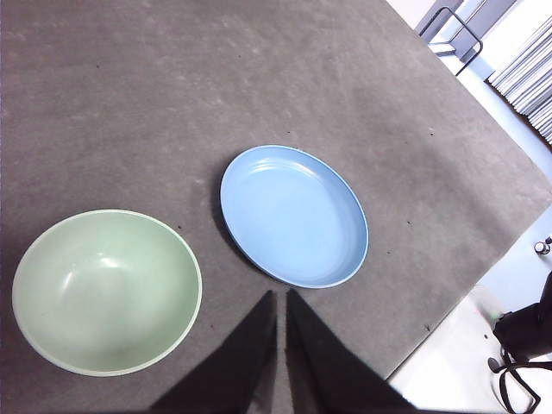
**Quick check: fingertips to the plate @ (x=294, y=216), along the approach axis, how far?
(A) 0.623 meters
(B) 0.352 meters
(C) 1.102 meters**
(B)

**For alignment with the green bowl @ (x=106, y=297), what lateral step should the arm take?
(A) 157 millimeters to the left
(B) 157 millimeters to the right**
(A)

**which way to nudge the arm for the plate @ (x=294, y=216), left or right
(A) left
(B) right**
(B)

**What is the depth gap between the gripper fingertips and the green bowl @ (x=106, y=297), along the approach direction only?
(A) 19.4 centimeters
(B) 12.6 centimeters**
(A)

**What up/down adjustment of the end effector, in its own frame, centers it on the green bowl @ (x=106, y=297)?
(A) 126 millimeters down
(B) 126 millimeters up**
(A)

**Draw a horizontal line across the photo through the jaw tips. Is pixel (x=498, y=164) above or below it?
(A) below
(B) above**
(B)

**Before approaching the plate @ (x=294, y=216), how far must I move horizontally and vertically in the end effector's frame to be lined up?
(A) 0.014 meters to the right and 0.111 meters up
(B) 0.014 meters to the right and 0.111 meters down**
(B)

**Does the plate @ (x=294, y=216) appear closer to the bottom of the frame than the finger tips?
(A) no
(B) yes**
(A)

